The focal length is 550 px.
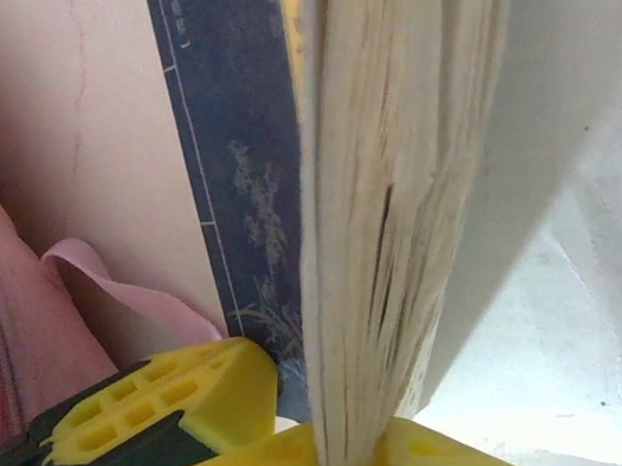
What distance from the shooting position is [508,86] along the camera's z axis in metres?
0.12

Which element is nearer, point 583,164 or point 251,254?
point 583,164

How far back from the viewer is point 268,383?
163 millimetres

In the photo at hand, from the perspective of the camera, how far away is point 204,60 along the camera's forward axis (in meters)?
0.16

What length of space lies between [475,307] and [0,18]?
0.23m

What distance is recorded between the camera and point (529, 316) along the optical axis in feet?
0.42

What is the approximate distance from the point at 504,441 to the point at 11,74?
0.24m

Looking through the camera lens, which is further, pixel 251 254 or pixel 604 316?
pixel 251 254

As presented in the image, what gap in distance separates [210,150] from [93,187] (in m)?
0.09

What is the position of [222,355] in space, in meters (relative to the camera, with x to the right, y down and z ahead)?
(-0.026, 0.037, 0.164)

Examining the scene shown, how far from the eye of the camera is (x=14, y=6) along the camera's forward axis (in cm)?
23.1

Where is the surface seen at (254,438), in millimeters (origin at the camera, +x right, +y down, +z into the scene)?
(-15, 55, 145)

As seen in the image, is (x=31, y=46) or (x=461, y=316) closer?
(x=461, y=316)

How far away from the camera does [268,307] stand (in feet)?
0.55

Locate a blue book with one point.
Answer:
(385, 129)

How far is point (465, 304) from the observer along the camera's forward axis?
139 mm

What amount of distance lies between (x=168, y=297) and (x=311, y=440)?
0.14 m

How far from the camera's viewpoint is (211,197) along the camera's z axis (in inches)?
6.71
